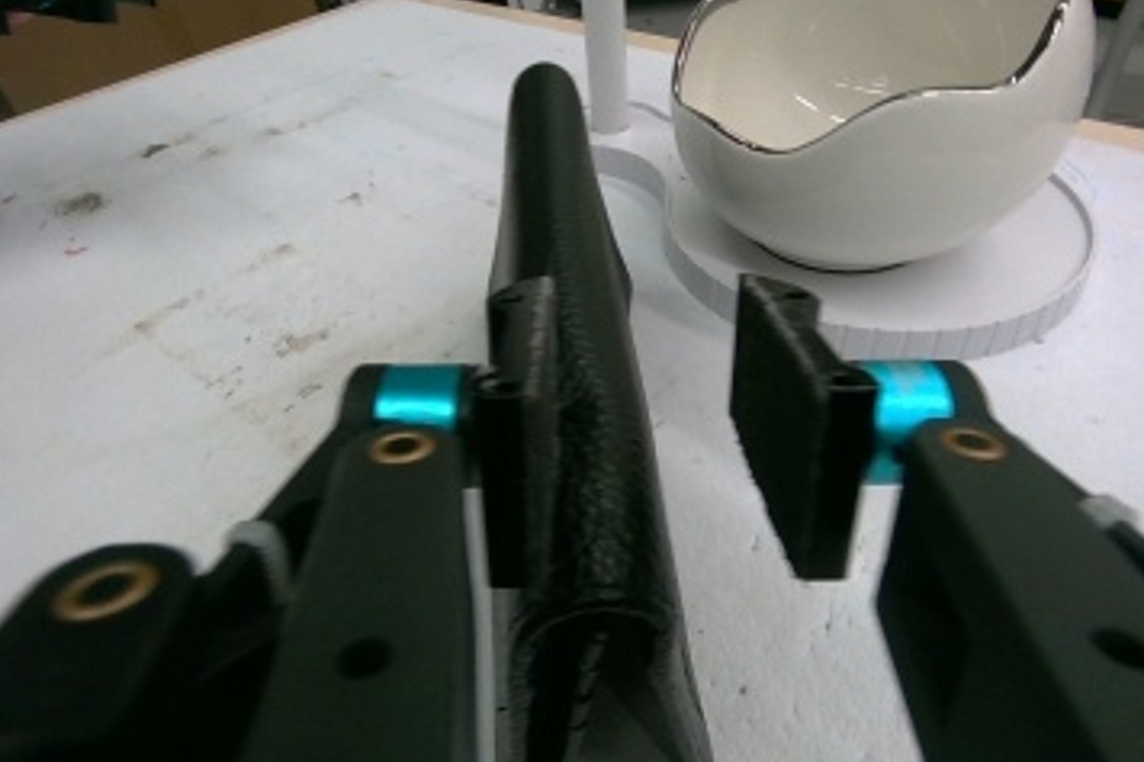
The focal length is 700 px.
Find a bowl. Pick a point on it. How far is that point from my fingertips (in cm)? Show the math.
Where the fingertips would meet: at (645, 416), depth ~ 11.2 cm
Bowl: at (878, 107), depth ~ 19.1 cm
Forward = object depth - fingertip depth = 19.1 - 11.2 = 7.9 cm
Right of the fingertips ~ 7.0 cm
Down from the fingertips ~ -8.0 cm
Total distance = sqrt(forward**2 + right**2 + down**2) = sqrt(7.9**2 + 7.0**2 + (-8.0)**2) = 13.2 cm
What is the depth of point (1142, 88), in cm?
176.3
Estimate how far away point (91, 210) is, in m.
0.375
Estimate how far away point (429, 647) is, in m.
0.049
